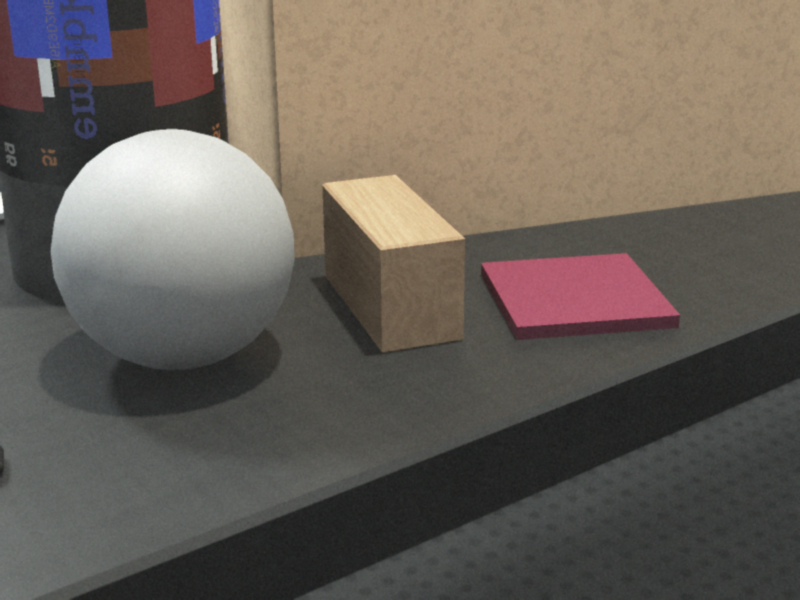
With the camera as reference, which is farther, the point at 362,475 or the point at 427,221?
the point at 427,221

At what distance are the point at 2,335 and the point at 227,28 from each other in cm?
15.9

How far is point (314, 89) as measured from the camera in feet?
1.321

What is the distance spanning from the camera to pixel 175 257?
1.012ft

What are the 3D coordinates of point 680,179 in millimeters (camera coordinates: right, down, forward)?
(107, -46, 464)

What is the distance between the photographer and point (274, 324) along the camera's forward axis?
1.229 ft

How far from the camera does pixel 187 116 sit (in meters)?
0.377

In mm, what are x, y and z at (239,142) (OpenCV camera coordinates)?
(-63, -61, 474)

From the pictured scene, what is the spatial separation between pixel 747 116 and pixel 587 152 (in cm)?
6.7

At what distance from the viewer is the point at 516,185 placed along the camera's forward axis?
44.2cm

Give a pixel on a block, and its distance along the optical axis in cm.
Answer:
(394, 262), 34.5 cm

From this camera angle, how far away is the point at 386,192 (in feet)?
1.261

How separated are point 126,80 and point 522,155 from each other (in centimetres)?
14.7

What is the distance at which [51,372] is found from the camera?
34.7 cm

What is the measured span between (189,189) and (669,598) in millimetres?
1129

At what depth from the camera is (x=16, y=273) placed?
0.401 metres

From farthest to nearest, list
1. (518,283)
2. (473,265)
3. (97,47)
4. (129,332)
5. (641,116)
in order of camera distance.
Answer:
1. (641,116)
2. (473,265)
3. (518,283)
4. (97,47)
5. (129,332)

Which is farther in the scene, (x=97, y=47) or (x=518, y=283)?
(x=518, y=283)
